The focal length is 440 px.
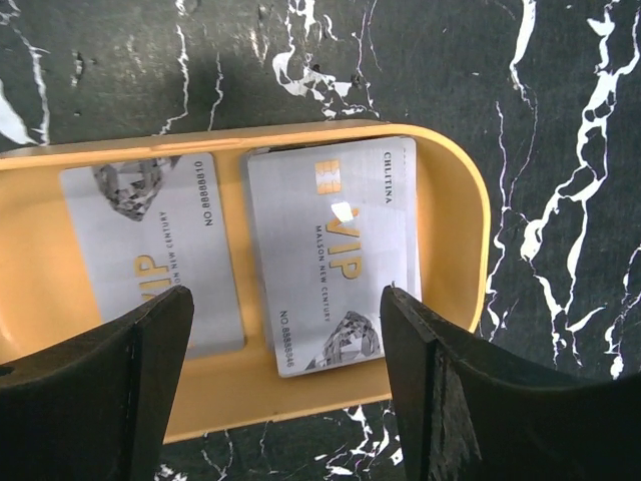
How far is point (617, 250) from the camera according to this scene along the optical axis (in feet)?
0.747

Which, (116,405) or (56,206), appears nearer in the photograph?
(116,405)

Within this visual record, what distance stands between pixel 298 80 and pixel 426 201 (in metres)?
0.066

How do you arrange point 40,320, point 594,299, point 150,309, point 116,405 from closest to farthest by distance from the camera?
point 116,405 < point 150,309 < point 40,320 < point 594,299

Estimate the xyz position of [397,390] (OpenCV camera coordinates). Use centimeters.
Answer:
(2.2, 4.3, 12.4)

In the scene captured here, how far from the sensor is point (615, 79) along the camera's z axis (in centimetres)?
19.6

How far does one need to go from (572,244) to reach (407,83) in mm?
120

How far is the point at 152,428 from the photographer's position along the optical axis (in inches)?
4.23

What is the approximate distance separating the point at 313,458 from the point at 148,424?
5.67 inches

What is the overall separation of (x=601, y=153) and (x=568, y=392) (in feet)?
0.661

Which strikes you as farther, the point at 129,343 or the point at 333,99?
the point at 333,99

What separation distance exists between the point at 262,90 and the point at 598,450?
14.8 centimetres

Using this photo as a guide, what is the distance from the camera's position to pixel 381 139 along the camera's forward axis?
148mm

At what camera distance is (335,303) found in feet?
0.540

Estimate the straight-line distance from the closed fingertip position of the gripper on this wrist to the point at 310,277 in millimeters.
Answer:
15

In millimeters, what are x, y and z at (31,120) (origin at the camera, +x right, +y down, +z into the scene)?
(-100, -42, 146)

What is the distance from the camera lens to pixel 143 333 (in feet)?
0.331

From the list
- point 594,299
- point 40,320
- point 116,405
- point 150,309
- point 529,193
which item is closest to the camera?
point 116,405

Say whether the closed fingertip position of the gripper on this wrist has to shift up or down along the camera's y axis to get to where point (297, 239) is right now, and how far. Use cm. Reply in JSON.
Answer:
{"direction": "up", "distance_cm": 1.9}

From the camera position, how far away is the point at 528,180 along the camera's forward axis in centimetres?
20.1

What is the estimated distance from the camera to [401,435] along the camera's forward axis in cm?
12.0

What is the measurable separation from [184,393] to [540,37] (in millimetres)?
204

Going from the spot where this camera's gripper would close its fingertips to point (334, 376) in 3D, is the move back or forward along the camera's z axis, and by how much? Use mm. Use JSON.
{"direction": "forward", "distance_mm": 26}

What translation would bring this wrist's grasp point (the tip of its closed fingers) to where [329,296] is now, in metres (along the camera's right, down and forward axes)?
(0.016, 0.002, 0.014)

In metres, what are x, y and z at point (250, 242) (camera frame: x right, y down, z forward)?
(-0.028, 0.001, 0.173)

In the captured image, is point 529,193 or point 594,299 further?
point 594,299

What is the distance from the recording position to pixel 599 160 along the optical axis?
207mm
